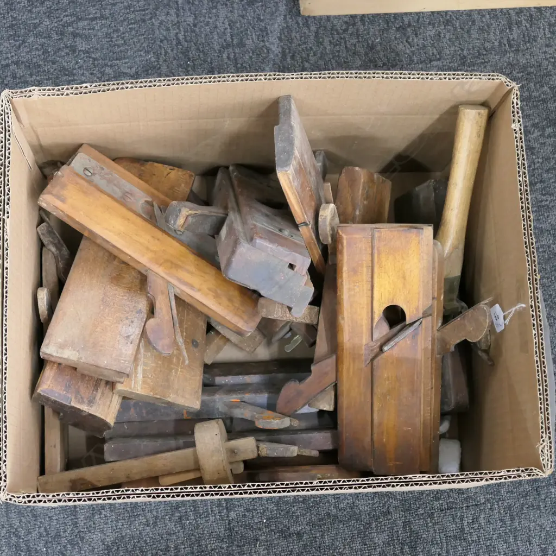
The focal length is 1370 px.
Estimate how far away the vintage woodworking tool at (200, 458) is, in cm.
136.7
